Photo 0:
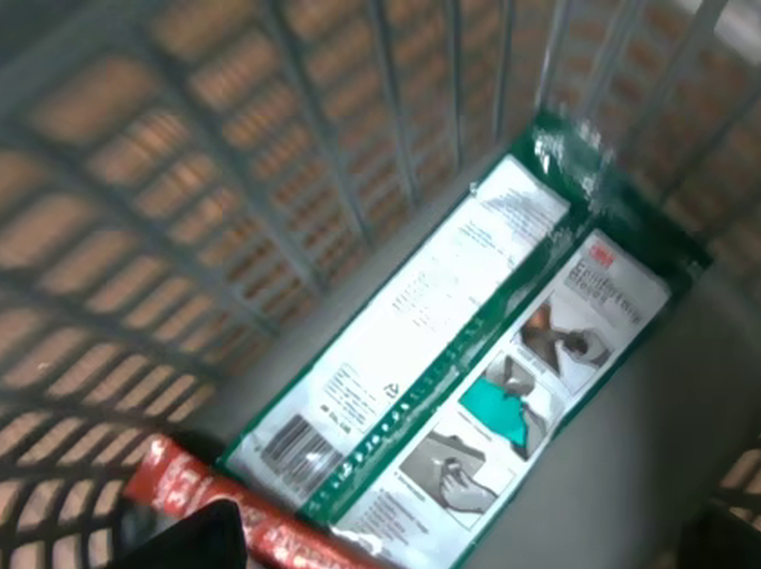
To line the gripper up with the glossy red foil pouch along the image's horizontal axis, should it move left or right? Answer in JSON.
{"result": "left"}

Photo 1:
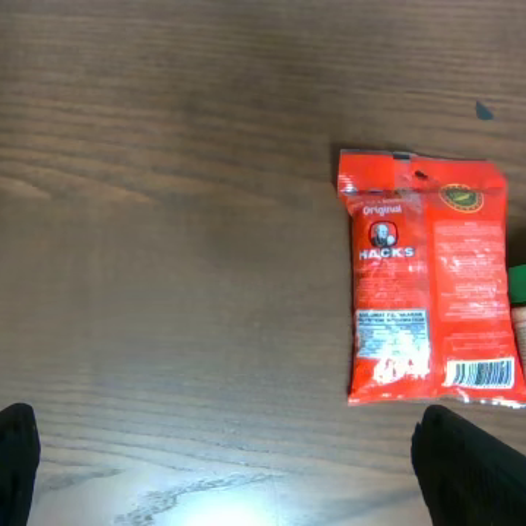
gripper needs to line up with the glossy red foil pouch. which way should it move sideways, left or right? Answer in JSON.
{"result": "right"}

